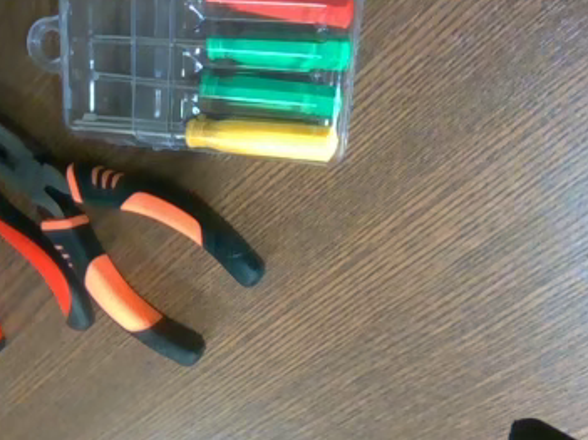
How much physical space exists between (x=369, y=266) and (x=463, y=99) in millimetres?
71

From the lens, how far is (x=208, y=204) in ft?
0.745

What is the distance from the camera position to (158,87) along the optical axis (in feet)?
0.705

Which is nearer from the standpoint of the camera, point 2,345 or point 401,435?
point 401,435

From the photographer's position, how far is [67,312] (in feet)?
0.794

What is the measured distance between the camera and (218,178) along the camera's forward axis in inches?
8.83

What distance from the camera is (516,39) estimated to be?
0.194 meters

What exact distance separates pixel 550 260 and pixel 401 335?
0.062 metres

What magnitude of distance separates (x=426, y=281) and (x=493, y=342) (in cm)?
3.6

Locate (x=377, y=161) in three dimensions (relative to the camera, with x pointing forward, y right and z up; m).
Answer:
(0.211, 0.031, 0.022)

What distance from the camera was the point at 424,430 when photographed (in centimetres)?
23.4

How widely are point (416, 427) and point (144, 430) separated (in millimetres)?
131

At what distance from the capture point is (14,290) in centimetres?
25.7

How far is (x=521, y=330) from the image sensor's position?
0.712 feet

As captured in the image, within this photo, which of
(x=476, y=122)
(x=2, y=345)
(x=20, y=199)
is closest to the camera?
(x=476, y=122)

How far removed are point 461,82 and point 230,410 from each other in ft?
0.561

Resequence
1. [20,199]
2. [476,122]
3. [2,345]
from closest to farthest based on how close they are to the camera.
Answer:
[476,122] → [20,199] → [2,345]

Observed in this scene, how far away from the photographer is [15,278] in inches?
10.05

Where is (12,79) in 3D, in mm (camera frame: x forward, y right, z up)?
(231, -124, 62)

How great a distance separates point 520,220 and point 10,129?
216 millimetres

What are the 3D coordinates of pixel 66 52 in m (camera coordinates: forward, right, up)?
(0.213, -0.092, 0.067)

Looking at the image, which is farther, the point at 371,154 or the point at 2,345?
the point at 2,345

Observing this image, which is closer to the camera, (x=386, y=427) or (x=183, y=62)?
(x=183, y=62)
